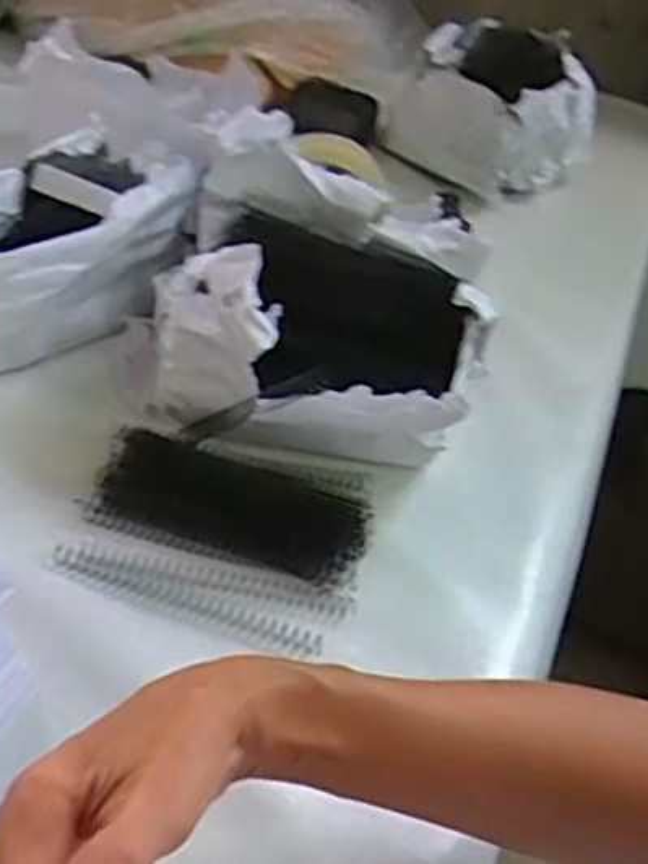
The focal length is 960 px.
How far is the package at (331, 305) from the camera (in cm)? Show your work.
Opposite edges: (153, 278), (475, 368)
Real size ≈ 21.2 cm
Size in pixels = √((475 − 153)² + (368 − 278)²) = 334 px
Depth = focal length × real size / size in pixels = 960 × 21.2 / 334 = 60.9 cm
